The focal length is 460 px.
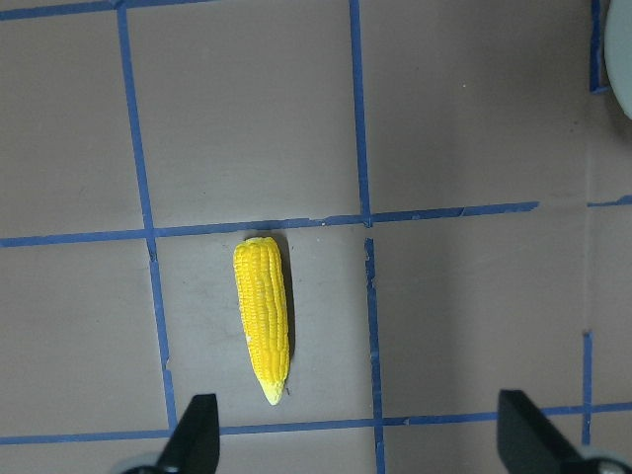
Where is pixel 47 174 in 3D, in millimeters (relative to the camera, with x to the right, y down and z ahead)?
(-296, -71, 500)

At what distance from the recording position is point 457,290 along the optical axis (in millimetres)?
513

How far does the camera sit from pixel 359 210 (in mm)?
501

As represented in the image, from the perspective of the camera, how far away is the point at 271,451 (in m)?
0.546

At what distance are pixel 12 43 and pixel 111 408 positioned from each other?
41.8 cm

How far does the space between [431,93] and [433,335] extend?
0.872ft

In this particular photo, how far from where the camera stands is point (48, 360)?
20.98 inches

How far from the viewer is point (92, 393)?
53.8 centimetres

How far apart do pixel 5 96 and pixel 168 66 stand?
180 millimetres

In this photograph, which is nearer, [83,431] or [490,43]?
[490,43]

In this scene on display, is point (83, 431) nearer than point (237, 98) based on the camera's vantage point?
No

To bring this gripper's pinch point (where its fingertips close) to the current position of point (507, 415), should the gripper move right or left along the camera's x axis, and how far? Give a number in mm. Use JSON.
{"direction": "right", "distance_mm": 44}

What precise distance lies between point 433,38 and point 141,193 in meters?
0.351

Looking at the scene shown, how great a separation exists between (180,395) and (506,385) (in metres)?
0.379

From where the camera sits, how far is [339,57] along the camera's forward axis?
1.567ft

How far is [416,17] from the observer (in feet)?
1.543

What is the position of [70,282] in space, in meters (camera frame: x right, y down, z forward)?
(-0.281, 0.050, 0.518)

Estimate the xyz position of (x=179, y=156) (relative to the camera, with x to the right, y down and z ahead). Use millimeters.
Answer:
(-151, -89, 496)

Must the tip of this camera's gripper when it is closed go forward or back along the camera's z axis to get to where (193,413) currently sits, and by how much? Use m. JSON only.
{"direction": "back", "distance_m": 0.029}

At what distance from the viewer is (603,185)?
1.616 ft

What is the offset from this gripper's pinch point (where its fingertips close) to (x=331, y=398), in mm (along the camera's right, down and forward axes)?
(2, 129, 375)

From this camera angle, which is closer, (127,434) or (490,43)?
(490,43)

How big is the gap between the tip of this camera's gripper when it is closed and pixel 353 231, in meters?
0.352

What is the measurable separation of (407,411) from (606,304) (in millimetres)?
255

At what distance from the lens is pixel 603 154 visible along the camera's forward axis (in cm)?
48.8
